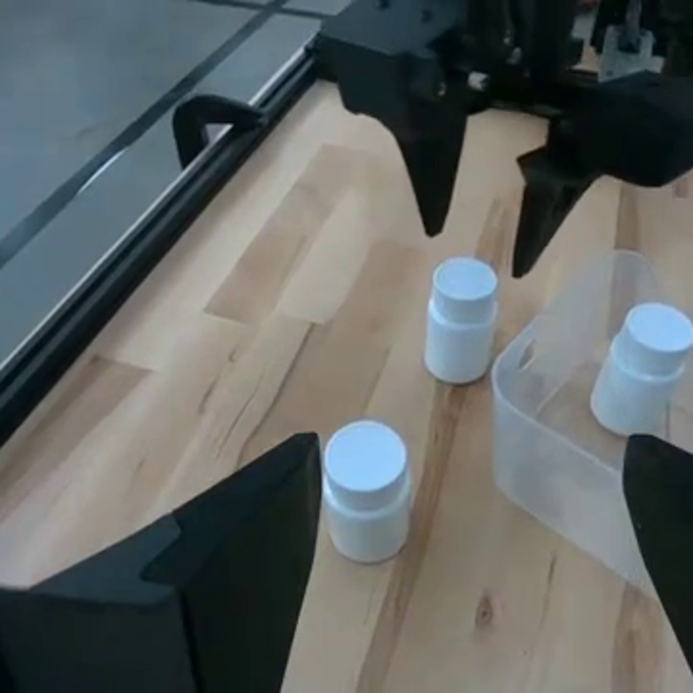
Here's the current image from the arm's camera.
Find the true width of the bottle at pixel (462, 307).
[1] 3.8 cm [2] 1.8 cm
[1] 3.8 cm
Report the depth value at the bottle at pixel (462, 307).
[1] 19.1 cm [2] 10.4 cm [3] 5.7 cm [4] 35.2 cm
[4] 35.2 cm
